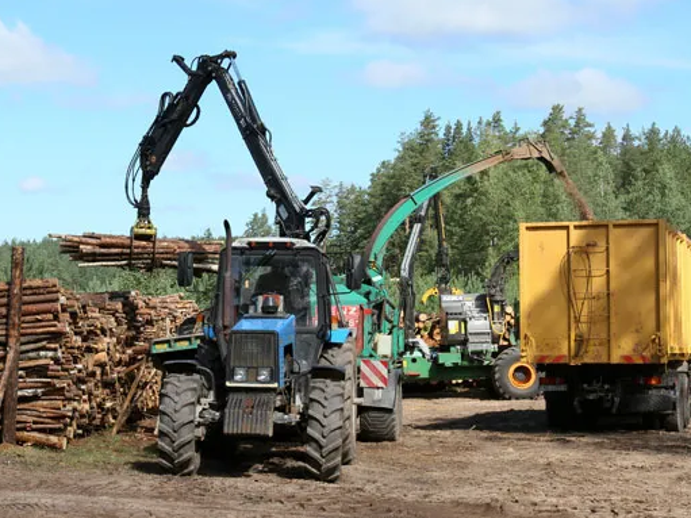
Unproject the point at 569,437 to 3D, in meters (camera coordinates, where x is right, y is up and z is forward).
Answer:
(3.48, -2.77, 18.34)

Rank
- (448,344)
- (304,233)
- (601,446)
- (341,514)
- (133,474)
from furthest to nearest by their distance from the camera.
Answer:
(448,344) → (304,233) → (601,446) → (133,474) → (341,514)

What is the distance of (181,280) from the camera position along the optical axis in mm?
14220

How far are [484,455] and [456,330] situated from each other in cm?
1133

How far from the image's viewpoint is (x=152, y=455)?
49.8 ft

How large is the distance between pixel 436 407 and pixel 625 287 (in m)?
8.46

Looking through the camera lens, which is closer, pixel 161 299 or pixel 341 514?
pixel 341 514

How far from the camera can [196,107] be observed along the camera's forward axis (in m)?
20.2

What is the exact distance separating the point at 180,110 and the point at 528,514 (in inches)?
439

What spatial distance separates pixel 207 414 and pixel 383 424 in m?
4.89

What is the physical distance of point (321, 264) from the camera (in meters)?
14.5

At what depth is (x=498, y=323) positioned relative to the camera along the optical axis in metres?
27.7

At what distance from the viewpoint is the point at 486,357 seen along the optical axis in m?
27.1

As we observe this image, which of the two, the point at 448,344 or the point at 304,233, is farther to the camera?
the point at 448,344

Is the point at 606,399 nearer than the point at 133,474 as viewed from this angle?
No

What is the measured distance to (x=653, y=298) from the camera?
17910 mm

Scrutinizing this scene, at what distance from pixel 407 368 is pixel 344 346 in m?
13.2

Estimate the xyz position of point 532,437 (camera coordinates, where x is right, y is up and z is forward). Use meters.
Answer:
(2.93, -2.81, 18.54)

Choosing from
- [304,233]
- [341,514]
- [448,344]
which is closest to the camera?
[341,514]

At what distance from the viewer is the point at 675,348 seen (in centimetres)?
1833

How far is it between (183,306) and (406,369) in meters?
6.01

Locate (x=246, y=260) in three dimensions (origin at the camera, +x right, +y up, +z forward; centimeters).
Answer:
(-123, -2, 1457)

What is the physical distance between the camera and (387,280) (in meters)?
22.8
